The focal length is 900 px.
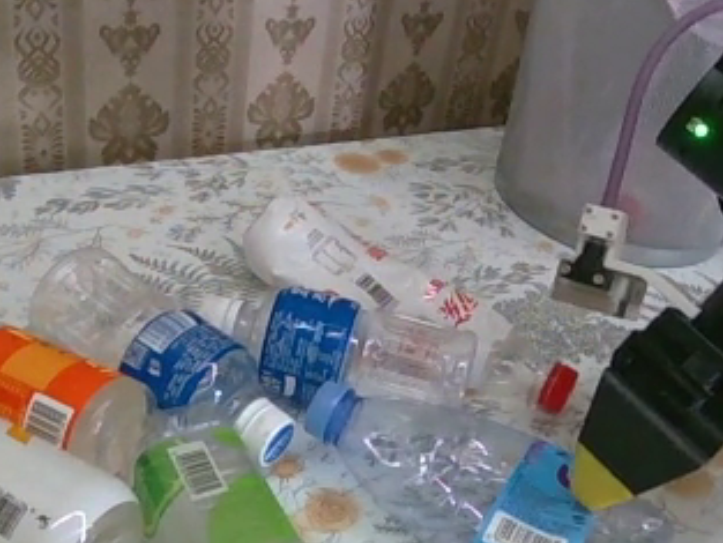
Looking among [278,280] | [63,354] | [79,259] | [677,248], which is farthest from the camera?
[677,248]

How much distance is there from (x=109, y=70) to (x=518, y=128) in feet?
1.087

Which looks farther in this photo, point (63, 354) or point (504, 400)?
point (504, 400)

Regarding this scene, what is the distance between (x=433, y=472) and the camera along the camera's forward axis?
0.496 meters

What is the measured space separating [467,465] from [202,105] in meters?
0.419

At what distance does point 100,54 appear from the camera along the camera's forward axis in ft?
2.308

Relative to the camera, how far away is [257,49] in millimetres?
778

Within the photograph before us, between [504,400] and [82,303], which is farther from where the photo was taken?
[504,400]

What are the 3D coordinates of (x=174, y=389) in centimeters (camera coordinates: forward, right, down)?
(45.8, -9.5, 6.0)

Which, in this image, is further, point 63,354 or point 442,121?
point 442,121

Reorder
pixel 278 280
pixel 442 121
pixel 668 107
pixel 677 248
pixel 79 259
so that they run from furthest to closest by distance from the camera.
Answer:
pixel 442 121 > pixel 677 248 > pixel 668 107 > pixel 278 280 > pixel 79 259

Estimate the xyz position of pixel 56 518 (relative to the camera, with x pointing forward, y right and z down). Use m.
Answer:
(0.353, -0.122, 0.099)

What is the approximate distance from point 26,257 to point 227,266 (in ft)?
0.440

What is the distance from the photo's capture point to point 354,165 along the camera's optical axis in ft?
2.653

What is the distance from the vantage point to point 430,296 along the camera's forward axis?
0.602 meters

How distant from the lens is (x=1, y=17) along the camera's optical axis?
0.650m

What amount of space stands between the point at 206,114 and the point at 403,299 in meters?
0.288

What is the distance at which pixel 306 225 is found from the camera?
1.979 ft

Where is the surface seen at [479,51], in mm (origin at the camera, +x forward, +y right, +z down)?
(919, 118, -218)

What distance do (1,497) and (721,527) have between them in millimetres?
385

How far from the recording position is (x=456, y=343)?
22.21 inches

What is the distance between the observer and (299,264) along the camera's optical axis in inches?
23.34

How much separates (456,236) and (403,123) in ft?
0.709
